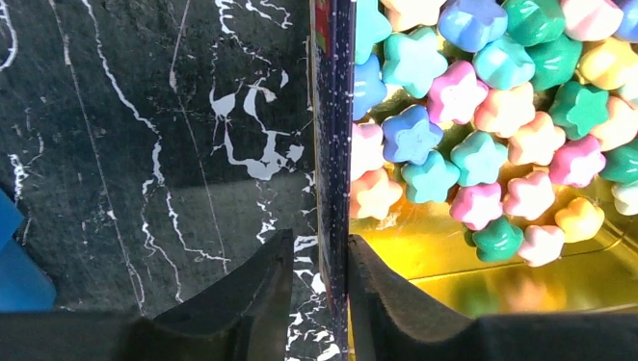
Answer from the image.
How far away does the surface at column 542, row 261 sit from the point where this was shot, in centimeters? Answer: 20.4 cm.
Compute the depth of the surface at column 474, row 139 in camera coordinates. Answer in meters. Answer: 0.165 m.
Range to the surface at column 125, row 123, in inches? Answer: 6.0 in.
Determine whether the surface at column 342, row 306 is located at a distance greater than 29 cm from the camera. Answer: No.
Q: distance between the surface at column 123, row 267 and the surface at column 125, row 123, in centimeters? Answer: 6.9 cm.
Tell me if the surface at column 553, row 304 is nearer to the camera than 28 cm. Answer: Yes.
